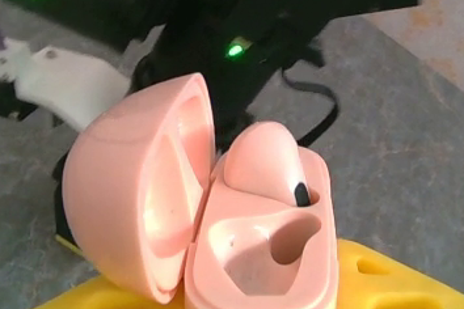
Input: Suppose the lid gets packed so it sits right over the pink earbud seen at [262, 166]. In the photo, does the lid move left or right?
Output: Right
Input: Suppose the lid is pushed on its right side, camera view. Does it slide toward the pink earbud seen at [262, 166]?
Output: No
